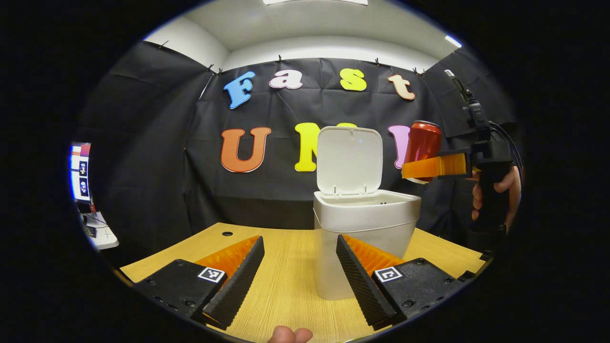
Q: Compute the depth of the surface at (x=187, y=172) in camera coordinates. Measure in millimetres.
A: 670
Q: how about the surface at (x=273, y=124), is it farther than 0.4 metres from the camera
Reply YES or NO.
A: YES
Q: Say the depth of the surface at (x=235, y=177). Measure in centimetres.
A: 71.7
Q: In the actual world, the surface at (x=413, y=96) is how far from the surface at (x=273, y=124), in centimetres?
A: 99.0
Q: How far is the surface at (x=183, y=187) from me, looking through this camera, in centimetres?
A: 64.9
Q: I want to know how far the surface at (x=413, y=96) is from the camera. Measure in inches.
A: 28.3
